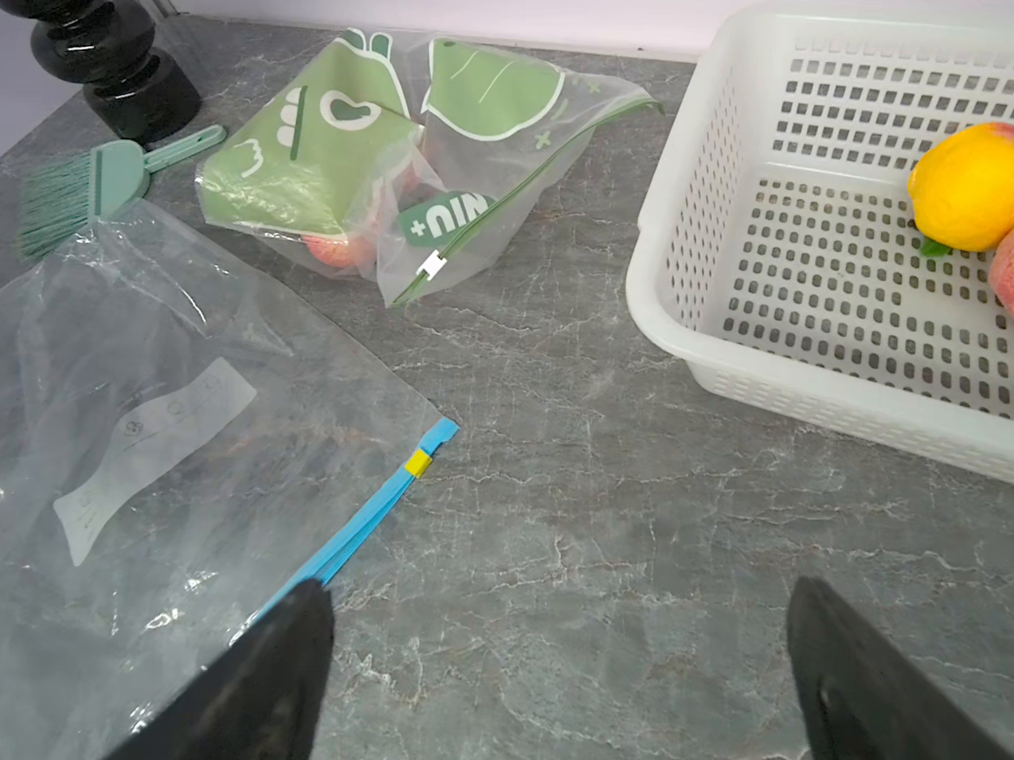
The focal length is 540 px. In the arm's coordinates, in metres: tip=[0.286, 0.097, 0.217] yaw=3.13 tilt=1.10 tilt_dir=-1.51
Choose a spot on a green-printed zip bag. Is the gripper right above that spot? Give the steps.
Green-printed zip bag: at (366, 169)
Spot straight below the gripper: (616, 688)
Gap right in the picture ≈ -0.156 m
Gap up in the picture ≈ 0.282 m
Picture right, in the arm's axes = (cos(yaw), sin(yaw)) = (cos(3.13), sin(3.13)) = (-1.000, 0.012)
Picture up, in the arm's axes = (-sin(yaw), cos(yaw)) = (-0.012, -1.000)
Move = gap right × picture right + gap up × picture up = -0.156 × (-1.000, 0.012) + 0.282 × (-0.012, -1.000) = (0.153, -0.284) m
New position = tip + move = (0.286, 0.097) + (0.153, -0.284) = (0.439, -0.187) m
Distance to move = √(0.153² + (-0.284)²) = 0.323 m
Lined up (within 0.02 m)? 0.323 ≥ 0.02, so no
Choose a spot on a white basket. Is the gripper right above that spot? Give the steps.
White basket: at (738, 177)
Spot straight below the gripper: (616, 688)
Gap right in the picture ≈ 0.109 m
Gap up in the picture ≈ 0.294 m
Picture right, in the arm's axes = (cos(yaw), sin(yaw)) = (cos(3.13), sin(3.13)) = (-1.000, 0.012)
Picture up, in the arm's axes = (-sin(yaw), cos(yaw)) = (-0.012, -1.000)
Move = gap right × picture right + gap up × picture up = 0.109 × (-1.000, 0.012) + 0.294 × (-0.012, -1.000) = (-0.113, -0.293) m
New position = tip + move = (0.286, 0.097) + (-0.113, -0.293) = (0.173, -0.196) m
Distance to move = √((-0.113)² + (-0.293)²) = 0.314 m
Lined up (within 0.02 m)? 0.314 ≥ 0.02, so no
